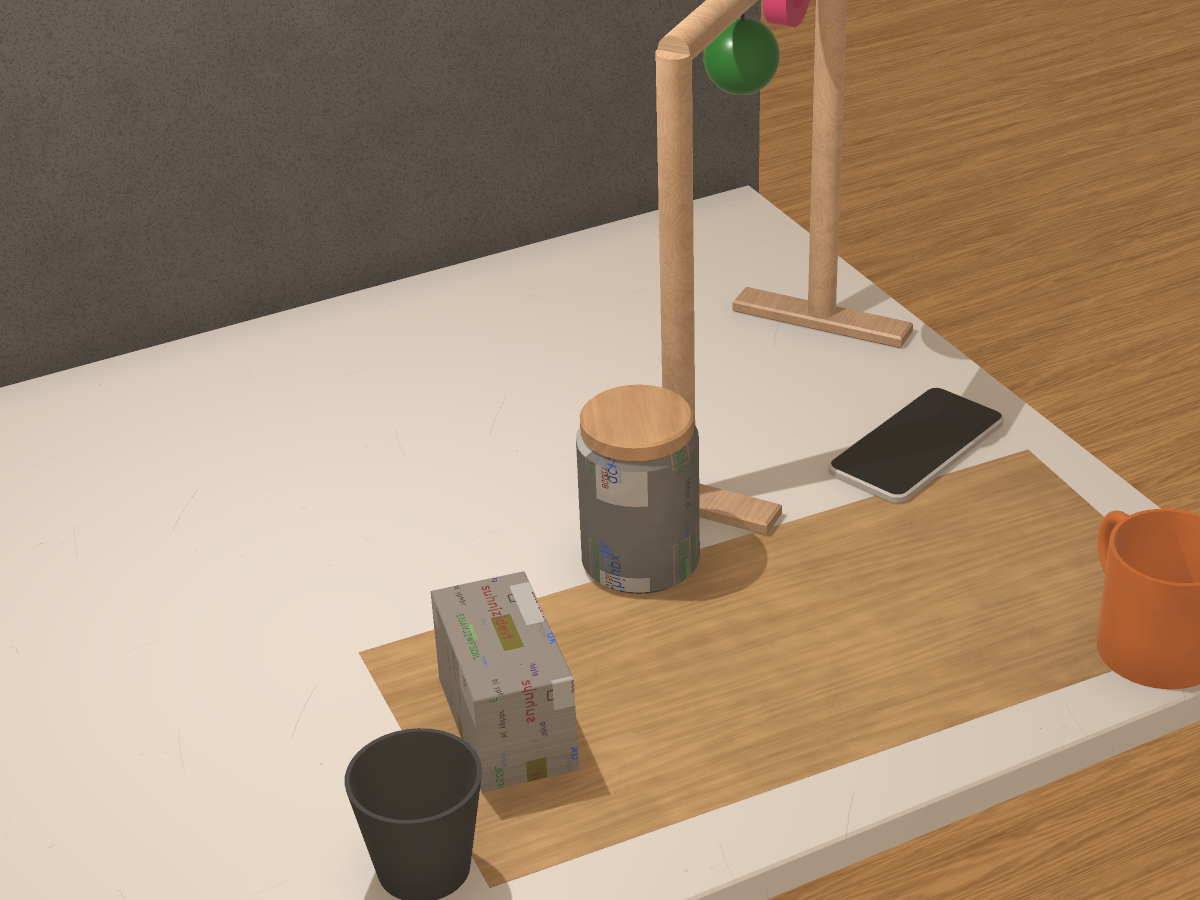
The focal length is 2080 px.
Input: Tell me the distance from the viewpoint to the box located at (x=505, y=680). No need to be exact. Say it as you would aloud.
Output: one hundred thirty-four centimetres
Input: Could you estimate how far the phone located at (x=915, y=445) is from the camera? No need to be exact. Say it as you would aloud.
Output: one hundred sixty-seven centimetres
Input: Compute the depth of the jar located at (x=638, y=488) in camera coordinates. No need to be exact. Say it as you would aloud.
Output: one hundred forty-eight centimetres
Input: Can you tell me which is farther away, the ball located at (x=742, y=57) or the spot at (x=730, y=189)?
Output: the spot at (x=730, y=189)
